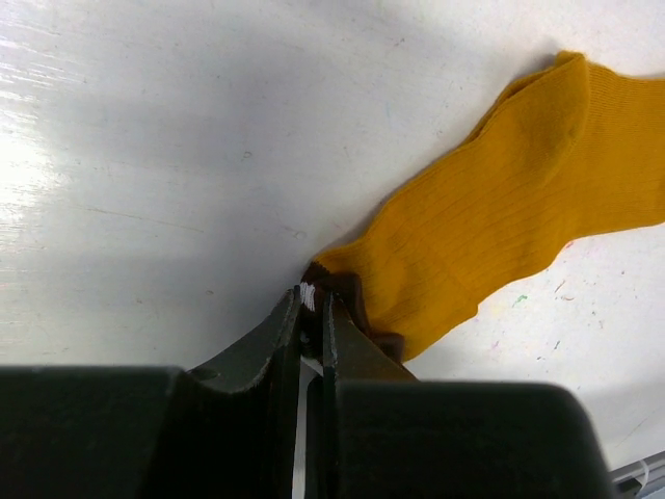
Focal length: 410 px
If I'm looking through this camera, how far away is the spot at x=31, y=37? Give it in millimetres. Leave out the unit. 92
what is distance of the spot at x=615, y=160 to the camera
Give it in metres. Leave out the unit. 0.197
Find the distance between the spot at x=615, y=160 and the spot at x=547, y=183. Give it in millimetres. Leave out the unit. 51
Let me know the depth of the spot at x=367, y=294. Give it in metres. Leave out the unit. 0.161
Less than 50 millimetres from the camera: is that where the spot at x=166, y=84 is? Nope
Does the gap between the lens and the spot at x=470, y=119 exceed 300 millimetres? Nope
